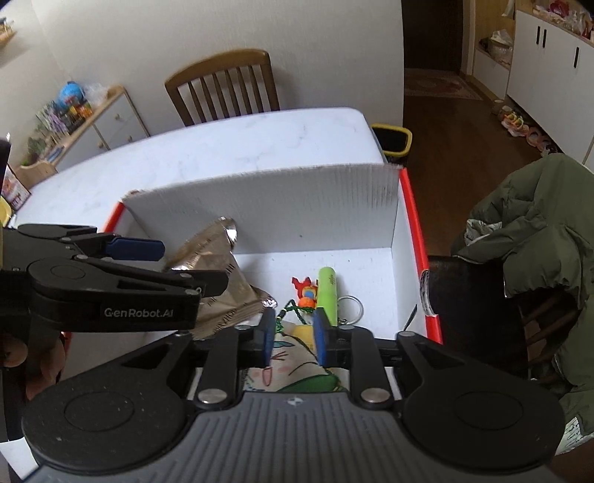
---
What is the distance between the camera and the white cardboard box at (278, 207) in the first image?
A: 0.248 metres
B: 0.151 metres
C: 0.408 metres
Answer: A: 0.248 metres
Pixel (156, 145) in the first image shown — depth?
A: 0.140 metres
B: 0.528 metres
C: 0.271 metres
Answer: B: 0.528 metres
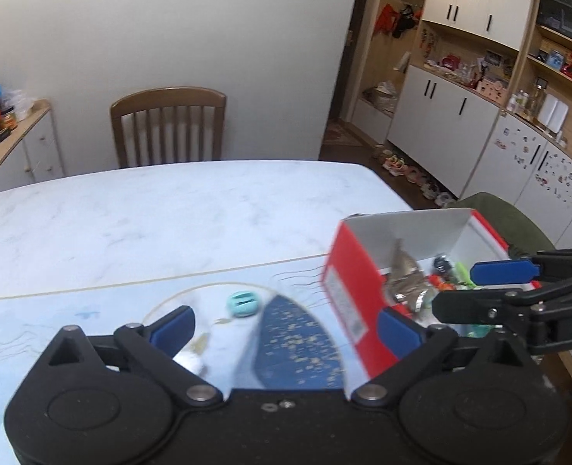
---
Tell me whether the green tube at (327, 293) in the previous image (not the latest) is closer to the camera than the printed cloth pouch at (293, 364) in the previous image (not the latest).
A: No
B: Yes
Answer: A: No
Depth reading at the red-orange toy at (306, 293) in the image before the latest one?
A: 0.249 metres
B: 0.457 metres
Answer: A: 0.249 metres
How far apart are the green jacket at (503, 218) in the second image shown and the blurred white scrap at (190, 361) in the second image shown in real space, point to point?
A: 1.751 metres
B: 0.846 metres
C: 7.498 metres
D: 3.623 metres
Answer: B: 0.846 metres
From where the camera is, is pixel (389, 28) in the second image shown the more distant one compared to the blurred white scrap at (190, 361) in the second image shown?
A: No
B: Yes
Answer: B: Yes
